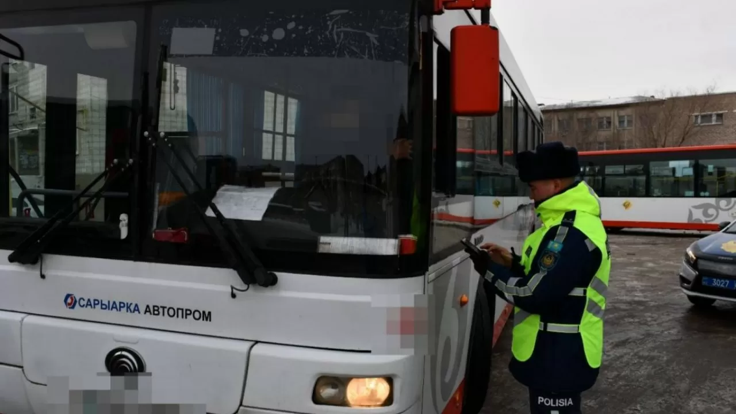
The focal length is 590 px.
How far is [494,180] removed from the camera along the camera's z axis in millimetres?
4641

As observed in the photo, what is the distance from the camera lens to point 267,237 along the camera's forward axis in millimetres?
2531

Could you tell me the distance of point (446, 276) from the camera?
3109 mm

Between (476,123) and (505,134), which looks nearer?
(476,123)

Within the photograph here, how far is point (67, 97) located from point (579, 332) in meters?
2.69

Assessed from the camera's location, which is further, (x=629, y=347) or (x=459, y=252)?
(x=629, y=347)

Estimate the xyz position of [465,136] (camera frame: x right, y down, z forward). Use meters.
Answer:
(0.57, -0.41, 3.44)

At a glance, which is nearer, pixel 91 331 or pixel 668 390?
pixel 91 331

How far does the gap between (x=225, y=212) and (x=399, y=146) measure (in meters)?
0.81

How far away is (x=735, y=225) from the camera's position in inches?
357

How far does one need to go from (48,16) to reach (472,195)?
257 centimetres

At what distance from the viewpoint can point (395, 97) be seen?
8.15 feet

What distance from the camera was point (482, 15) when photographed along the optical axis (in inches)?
105

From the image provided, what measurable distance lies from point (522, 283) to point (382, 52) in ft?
3.97

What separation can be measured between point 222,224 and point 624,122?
56.6 meters

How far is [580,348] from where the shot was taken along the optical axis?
2678 millimetres

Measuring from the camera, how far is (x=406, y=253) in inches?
96.9

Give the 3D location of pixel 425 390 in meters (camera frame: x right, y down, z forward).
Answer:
(0.26, 0.84, 2.69)

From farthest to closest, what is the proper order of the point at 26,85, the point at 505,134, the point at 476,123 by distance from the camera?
the point at 505,134 > the point at 476,123 > the point at 26,85

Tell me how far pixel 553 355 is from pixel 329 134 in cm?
142

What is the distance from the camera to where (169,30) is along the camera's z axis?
2.70 metres

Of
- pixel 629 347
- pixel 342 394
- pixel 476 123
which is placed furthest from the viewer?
pixel 629 347

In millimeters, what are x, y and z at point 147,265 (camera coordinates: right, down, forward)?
(-1004, 266, 2689)
